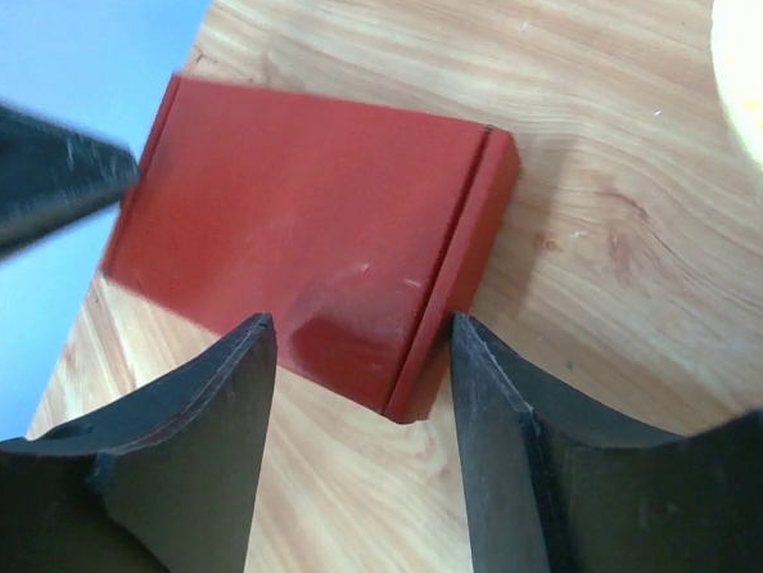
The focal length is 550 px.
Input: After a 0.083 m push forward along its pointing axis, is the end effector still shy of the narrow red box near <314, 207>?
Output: No
